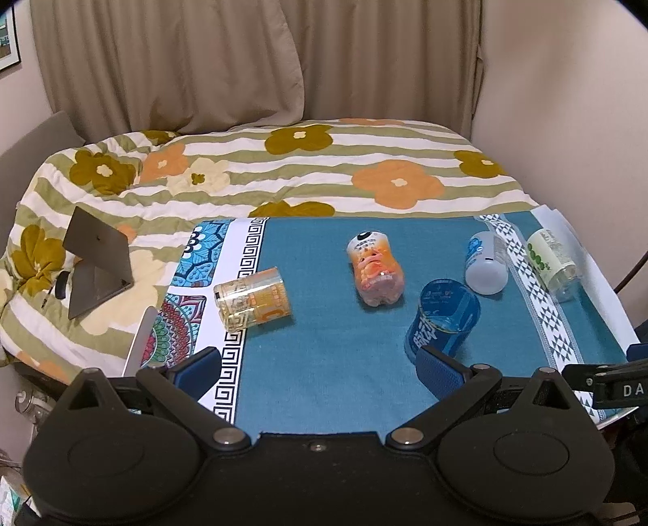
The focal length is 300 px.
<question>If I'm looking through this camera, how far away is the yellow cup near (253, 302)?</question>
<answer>32.2cm.</answer>
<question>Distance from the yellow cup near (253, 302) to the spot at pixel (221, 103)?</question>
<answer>130.0cm.</answer>
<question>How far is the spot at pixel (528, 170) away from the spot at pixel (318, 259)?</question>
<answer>107.7cm.</answer>
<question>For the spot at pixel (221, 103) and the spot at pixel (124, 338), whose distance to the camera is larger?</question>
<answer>The spot at pixel (221, 103).</answer>
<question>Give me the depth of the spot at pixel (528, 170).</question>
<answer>94.8cm.</answer>
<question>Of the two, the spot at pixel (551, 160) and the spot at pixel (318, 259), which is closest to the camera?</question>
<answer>The spot at pixel (318, 259).</answer>
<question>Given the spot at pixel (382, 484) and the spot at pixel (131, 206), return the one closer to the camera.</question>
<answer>The spot at pixel (382, 484).</answer>
